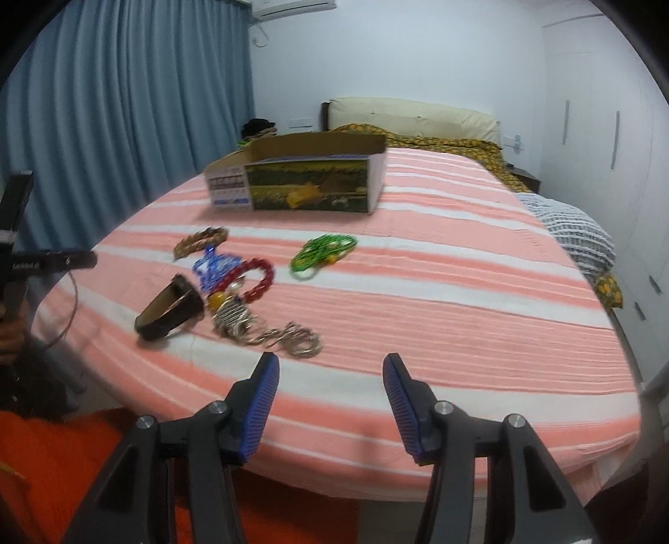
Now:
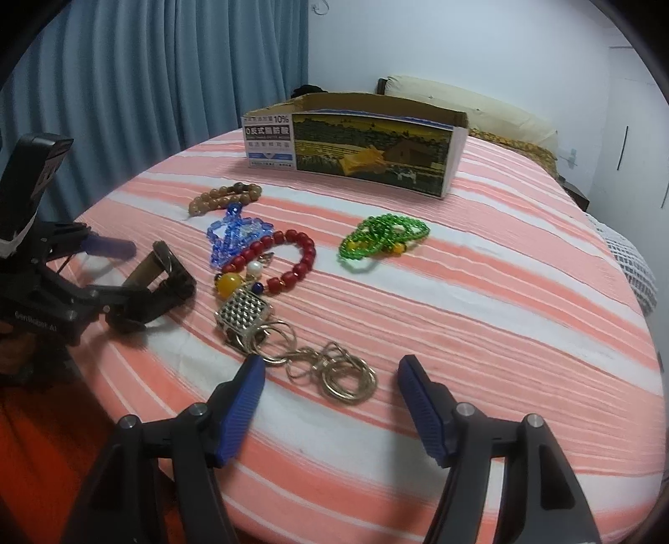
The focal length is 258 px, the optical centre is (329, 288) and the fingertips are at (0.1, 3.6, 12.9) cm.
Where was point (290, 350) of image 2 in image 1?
[264, 333]
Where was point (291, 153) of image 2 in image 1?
[247, 197]
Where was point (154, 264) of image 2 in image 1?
[170, 293]
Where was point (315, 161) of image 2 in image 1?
[266, 201]
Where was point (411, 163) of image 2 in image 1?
[341, 191]
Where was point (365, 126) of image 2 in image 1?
[300, 168]
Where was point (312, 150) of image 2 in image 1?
[263, 193]
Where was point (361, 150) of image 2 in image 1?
[301, 187]
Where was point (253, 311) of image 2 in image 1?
[237, 313]
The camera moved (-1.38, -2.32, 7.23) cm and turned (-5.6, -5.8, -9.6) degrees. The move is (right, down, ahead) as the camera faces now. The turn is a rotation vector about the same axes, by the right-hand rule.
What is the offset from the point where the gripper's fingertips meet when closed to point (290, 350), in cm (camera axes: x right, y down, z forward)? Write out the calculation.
In image 1: (264, 333)
Lens distortion: small
Corrected for the turn = (264, 333) rotated by (5.6, 5.8, 9.6) degrees = (287, 298)
Shift in y = 298 − 350 = -52 px
Pixels from centre = 298 − 288 = 10 px
Depth = (focal length × move down − pixels from centre × move ahead) ÷ shift = (258 × (-2.32) − 10 × 7.23) ÷ (-52) = (-598.56 − 72.3) ÷ (-52) = -670.86 ÷ (-52) = 12.9 cm
Right of the camera = (x − centre x) × depth ÷ focal length = (290 − 329) × 12.9 ÷ 258 = -2.0 cm
Down from the camera = (y − centre y) × depth ÷ focal length = (350 − 288) × 12.9 ÷ 258 = 3.1 cm
From the fingertips = (right, down, depth) − fingertips = (-2.0, 3.1, 12.9) − (0.1, 3.6, 12.9) = (-2.1, -0.5, 0.0) cm
Would the fingertips close on that exact spot? maybe
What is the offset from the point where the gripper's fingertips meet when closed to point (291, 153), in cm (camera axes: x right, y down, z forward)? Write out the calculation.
In image 1: (247, 197)
Lens distortion: too large to triangulate
Depth ≈ 29.2 cm
Right of the camera ≈ -4.9 cm
Down from the camera ≈ -17.1 cm
From the fingertips = (right, down, depth) − fingertips = (-4.9, -17.1, 29.2) − (0.1, 3.6, 12.9) = (-5.0, -20.7, 16.3) cm
Would the fingertips close on that exact spot? no
